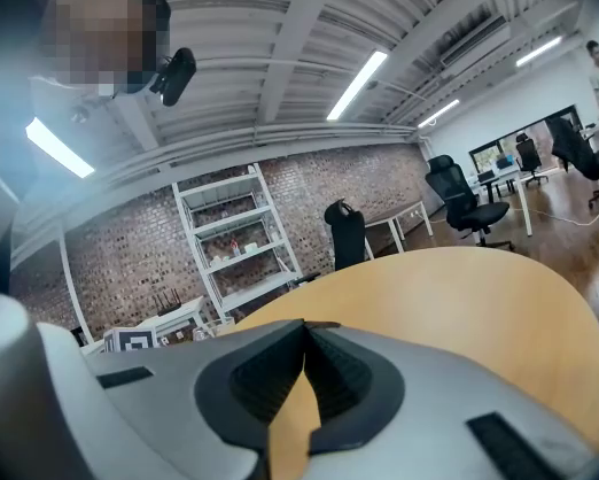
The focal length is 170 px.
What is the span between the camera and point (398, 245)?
2.440 meters

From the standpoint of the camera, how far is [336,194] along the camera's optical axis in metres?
3.034

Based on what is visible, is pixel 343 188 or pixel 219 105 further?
pixel 343 188

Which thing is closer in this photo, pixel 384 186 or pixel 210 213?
pixel 210 213

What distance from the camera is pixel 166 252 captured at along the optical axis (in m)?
1.974

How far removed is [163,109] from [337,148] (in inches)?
119.55

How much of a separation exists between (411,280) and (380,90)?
3.370m

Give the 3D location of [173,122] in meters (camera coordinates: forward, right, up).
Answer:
(1.677, -1.641, 1.499)

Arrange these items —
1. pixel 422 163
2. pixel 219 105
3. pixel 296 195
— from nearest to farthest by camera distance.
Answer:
pixel 219 105
pixel 296 195
pixel 422 163

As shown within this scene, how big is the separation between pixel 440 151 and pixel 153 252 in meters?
6.766

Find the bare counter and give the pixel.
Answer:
(475,300)

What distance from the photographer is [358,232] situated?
1.023 meters

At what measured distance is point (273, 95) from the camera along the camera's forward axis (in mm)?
1701

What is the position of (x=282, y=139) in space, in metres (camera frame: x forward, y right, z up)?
(2.521, -0.274, 1.608)

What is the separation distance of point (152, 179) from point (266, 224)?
183.1cm

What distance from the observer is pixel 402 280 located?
515mm

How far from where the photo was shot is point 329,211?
1.281 m

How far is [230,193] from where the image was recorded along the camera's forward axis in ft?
6.993
